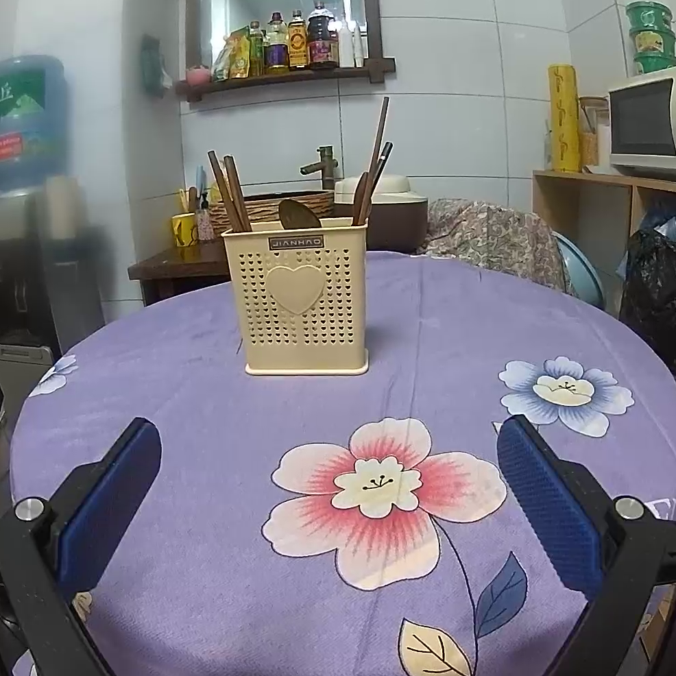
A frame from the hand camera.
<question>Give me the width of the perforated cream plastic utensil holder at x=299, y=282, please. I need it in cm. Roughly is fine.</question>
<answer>Something like 13 centimetres.</answer>
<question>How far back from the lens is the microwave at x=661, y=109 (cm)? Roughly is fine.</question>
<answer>Its depth is about 67 centimetres.</answer>
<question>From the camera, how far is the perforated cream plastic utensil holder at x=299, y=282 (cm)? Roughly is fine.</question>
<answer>Around 41 centimetres.</answer>
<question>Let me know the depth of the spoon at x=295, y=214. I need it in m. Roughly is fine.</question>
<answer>The spoon at x=295, y=214 sits about 0.42 metres away.</answer>
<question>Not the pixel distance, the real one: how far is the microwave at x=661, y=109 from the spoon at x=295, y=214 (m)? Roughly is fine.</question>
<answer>Somewhere around 0.91 metres.</answer>
